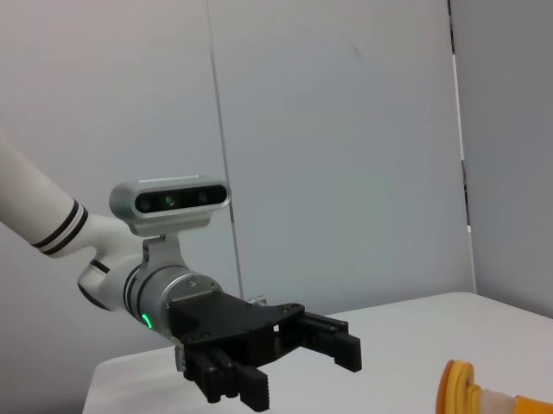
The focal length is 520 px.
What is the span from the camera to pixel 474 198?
889mm

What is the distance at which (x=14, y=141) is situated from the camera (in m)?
0.759

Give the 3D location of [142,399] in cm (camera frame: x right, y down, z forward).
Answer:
(-17.1, 23.5, 64.5)

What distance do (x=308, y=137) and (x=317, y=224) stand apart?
14.4cm

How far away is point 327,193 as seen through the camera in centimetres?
86.3

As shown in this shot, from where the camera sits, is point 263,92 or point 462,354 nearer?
point 462,354

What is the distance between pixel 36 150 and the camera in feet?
2.511

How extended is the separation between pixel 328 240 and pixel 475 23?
1.335ft

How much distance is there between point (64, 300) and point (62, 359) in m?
0.090

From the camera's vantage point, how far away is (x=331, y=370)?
657 millimetres

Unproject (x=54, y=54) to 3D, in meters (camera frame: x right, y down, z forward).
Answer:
(-0.328, -0.221, 0.759)

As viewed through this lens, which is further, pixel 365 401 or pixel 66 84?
pixel 66 84

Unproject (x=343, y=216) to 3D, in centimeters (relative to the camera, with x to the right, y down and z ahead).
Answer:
(10.2, 1.5, 87.3)

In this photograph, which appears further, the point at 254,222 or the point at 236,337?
the point at 254,222

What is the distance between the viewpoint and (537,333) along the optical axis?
70.4cm

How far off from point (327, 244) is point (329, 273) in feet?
0.165

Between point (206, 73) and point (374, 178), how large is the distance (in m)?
0.321

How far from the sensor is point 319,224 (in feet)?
2.840

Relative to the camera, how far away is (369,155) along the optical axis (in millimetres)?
870

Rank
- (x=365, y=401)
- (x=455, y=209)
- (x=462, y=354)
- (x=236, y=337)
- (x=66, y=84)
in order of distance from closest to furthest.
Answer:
(x=236, y=337)
(x=365, y=401)
(x=462, y=354)
(x=66, y=84)
(x=455, y=209)

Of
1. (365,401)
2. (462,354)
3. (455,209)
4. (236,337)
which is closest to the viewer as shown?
(236,337)

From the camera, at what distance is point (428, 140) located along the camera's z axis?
88.5 centimetres

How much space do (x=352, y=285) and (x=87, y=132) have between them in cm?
48.8
